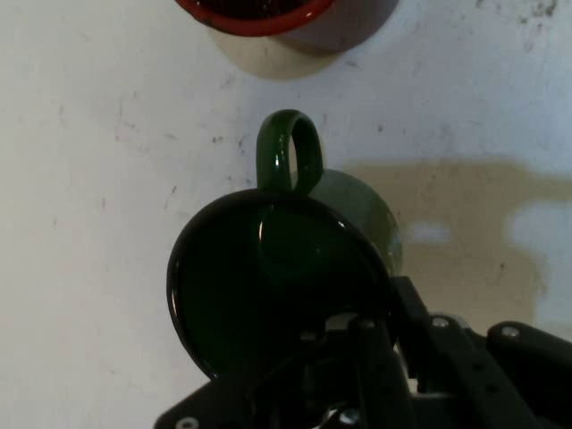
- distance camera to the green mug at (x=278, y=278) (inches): 9
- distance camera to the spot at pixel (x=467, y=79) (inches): 10
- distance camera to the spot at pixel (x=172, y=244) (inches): 13
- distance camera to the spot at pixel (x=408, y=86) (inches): 11
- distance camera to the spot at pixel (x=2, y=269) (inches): 16
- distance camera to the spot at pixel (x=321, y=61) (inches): 12
